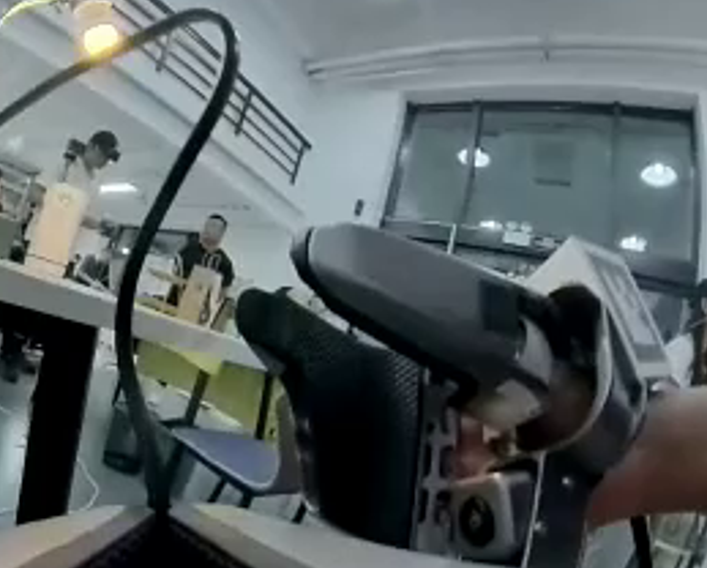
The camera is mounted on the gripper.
depth reading for point (348, 61):
5.53 metres.
farther of point (274, 337) and point (457, 195):
Point (457, 195).
extra camera distance point (528, 181) compared to point (28, 75):
2.45 metres.
